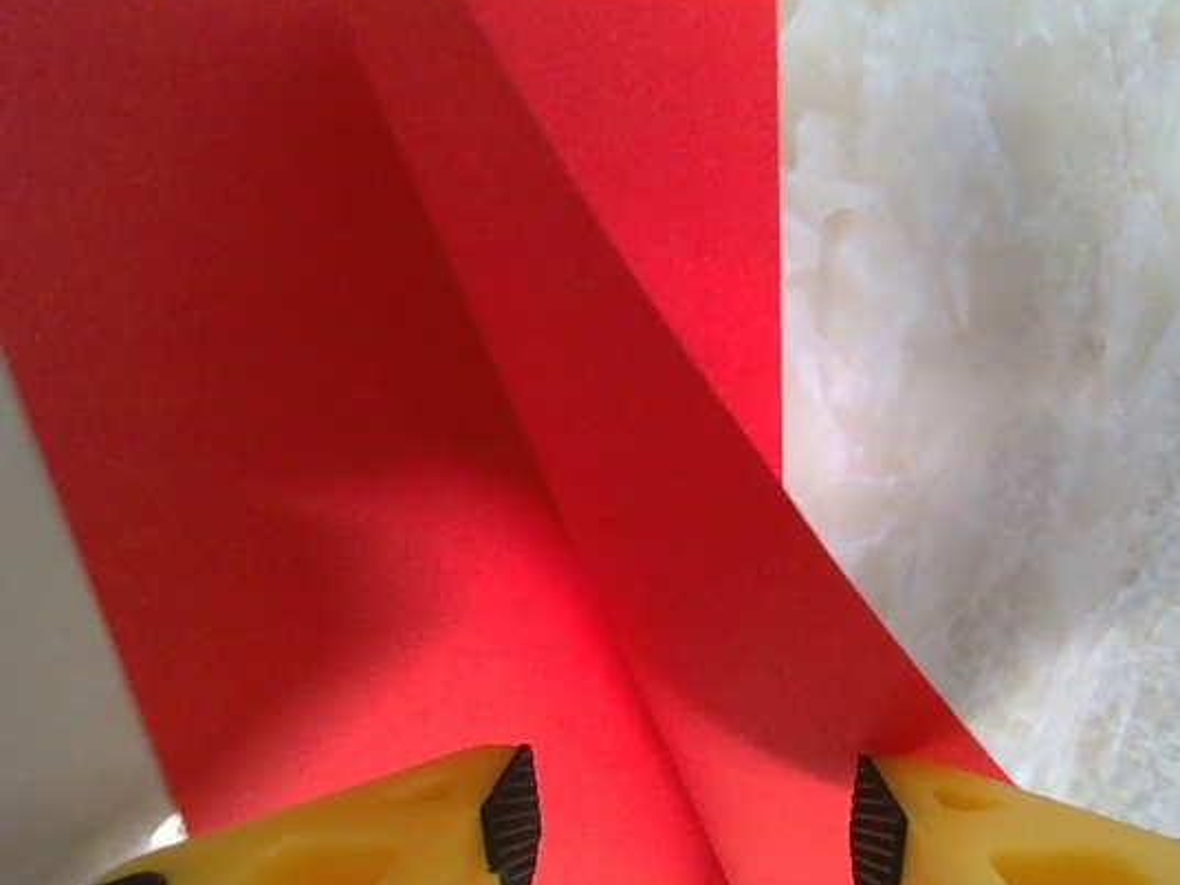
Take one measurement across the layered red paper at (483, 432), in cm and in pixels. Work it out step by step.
Actual span ≈ 9.7 cm
Edge pixels: (79, 549), (777, 348)
Apparent span = √((777 - 79)² + (549 - 348)²) = 726 px
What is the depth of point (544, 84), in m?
0.103
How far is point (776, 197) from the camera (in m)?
0.134
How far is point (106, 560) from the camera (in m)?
0.081
